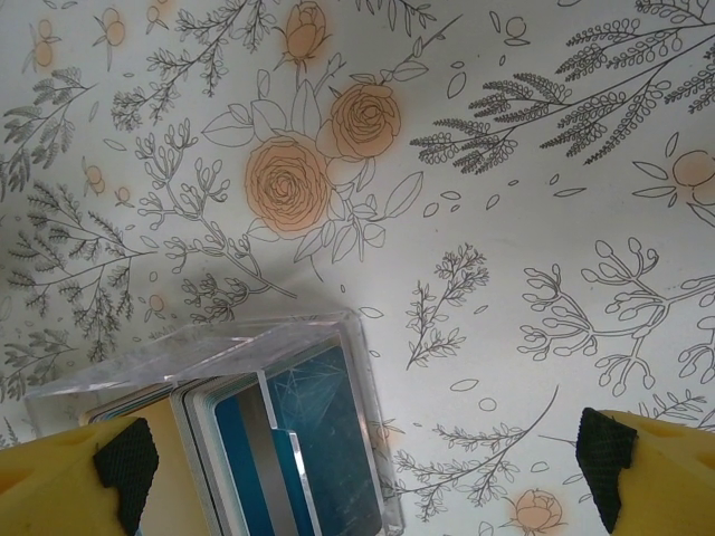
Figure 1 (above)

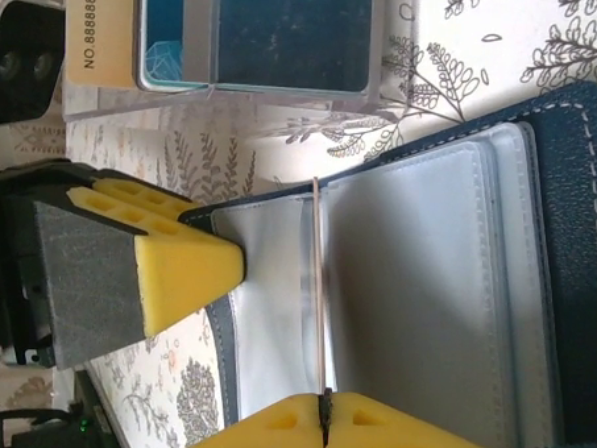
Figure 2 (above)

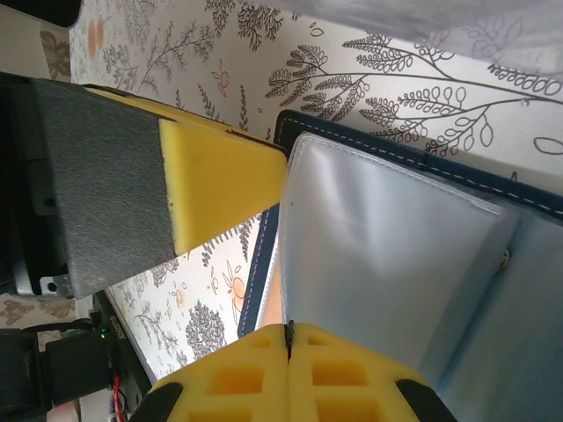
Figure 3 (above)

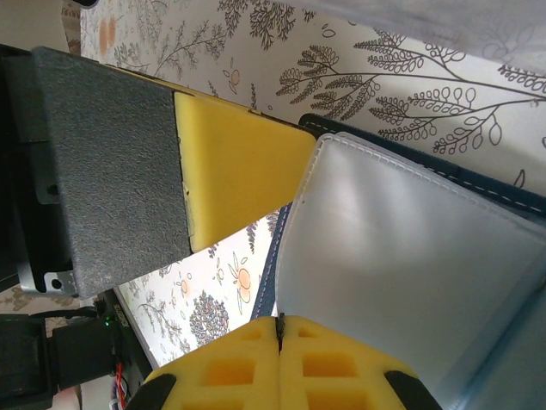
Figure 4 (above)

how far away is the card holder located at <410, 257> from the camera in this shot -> 3.7 in
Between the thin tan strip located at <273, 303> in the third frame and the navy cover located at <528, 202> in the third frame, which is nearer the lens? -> The navy cover
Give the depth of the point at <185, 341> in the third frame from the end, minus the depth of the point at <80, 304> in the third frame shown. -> -11.1 in
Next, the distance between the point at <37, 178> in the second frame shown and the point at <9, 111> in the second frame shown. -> 1.0 in
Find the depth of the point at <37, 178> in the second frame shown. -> 7.4 in
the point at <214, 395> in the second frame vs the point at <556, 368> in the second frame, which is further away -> The point at <214, 395> in the second frame
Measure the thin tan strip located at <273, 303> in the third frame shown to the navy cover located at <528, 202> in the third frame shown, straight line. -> 3.9 in
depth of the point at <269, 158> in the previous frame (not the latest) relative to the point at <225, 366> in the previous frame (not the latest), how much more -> 1.3 in
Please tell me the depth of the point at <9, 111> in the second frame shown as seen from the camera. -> 6.9 in
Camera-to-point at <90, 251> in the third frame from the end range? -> 6.4 in
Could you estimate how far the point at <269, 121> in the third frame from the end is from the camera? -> 7.5 in
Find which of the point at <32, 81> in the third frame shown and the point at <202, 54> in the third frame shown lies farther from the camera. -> The point at <202, 54> in the third frame shown
